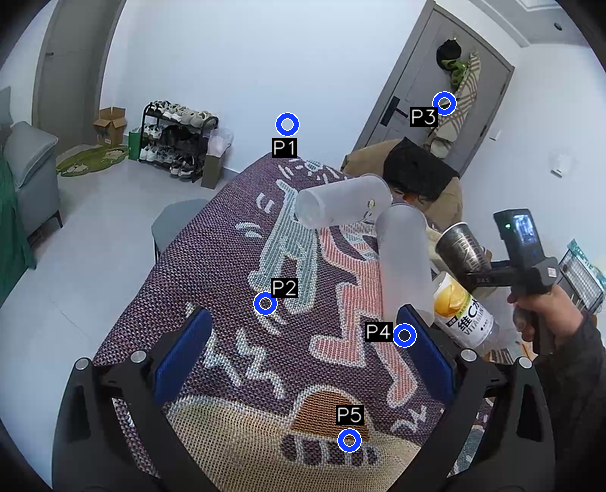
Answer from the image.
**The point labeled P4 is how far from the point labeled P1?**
170cm or so.

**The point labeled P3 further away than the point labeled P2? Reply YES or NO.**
YES

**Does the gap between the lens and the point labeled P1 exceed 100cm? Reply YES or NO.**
YES

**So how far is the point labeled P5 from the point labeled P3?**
The distance is about 184cm.

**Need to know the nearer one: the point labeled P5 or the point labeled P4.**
The point labeled P4 is closest.

